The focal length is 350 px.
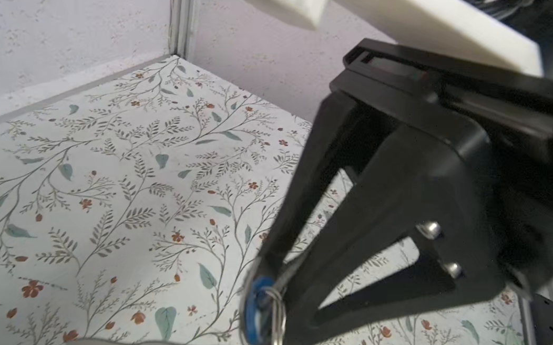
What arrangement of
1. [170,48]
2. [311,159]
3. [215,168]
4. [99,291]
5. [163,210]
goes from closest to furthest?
[311,159] < [99,291] < [163,210] < [215,168] < [170,48]

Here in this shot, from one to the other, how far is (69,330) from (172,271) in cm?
10.1

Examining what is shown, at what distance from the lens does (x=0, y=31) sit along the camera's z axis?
0.472 m

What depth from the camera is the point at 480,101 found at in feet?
0.328

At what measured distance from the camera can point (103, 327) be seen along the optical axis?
1.057 ft

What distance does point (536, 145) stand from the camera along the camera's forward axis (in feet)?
0.283

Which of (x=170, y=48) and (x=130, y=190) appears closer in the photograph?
(x=130, y=190)

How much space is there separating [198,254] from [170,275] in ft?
0.128

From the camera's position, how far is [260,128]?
2.052 ft

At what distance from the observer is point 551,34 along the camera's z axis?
0.360 ft

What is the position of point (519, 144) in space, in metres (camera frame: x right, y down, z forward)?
(0.063, -0.007, 0.093)

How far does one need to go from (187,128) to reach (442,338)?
444 millimetres

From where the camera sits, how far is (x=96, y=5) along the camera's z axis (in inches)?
23.12

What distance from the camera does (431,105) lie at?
0.105 metres

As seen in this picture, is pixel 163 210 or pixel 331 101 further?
pixel 163 210

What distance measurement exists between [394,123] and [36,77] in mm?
616

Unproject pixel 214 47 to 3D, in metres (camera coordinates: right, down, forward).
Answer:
(-0.143, -0.266, 0.785)

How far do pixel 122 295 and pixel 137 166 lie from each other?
0.605ft

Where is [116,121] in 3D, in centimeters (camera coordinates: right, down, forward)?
(-24.7, -7.5, 54.0)

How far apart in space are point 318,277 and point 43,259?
34.7 centimetres

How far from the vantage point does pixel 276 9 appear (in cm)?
7.9

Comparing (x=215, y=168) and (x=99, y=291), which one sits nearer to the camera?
(x=99, y=291)

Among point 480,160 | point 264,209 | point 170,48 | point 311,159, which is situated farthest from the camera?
point 170,48
